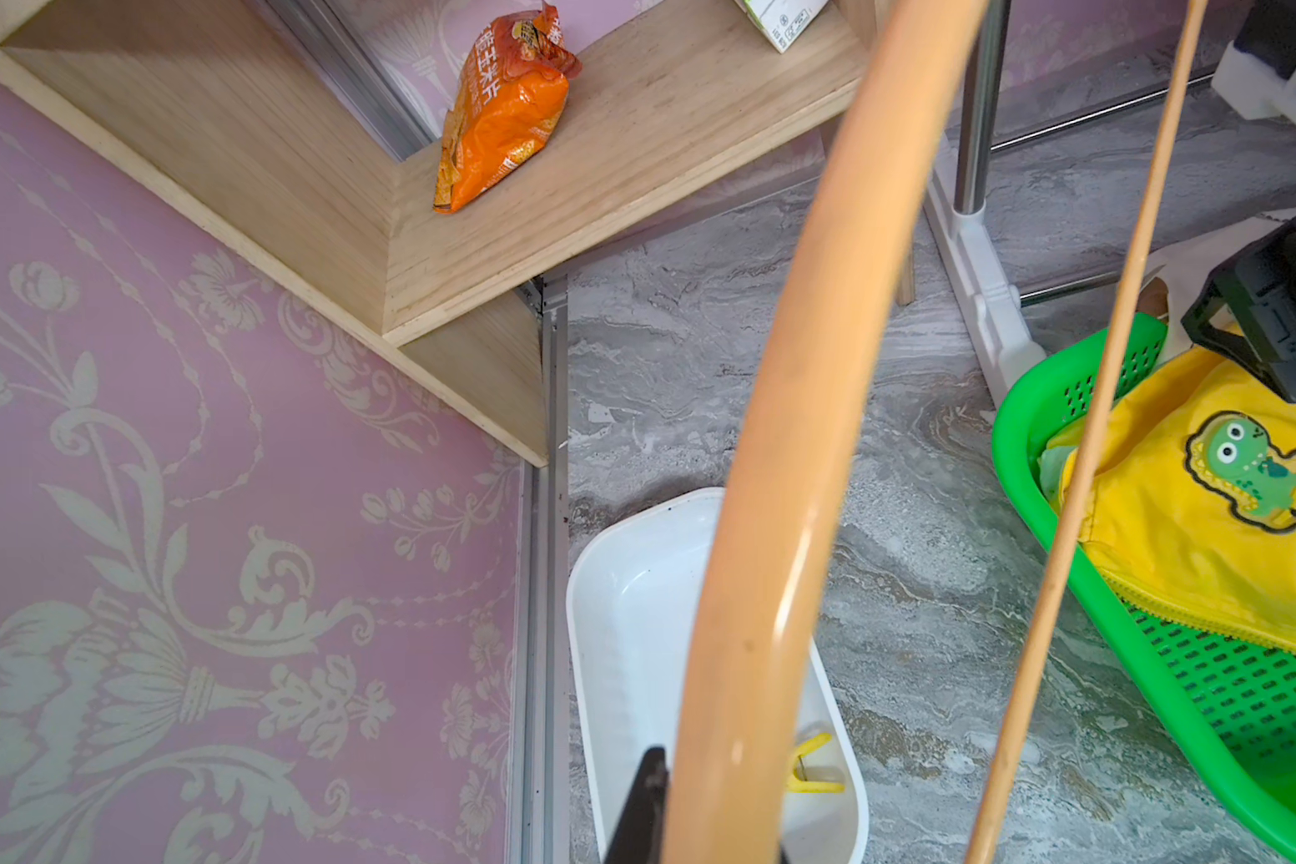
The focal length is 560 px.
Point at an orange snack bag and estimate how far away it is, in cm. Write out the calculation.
Pixel: (519, 66)
Edges: (457, 210), (550, 6)
Span in the image = √((550 − 457)² + (210 − 6)²) = 224 px
Physical span ≈ 16.3 cm
Depth = focal length × physical span ÷ span in the image = 560 × 16.3 ÷ 224 = 40.8 cm
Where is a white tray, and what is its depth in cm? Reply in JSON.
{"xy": [636, 577], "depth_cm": 47.1}
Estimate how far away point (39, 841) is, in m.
0.225
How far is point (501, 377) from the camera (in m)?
0.555
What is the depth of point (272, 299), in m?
0.384
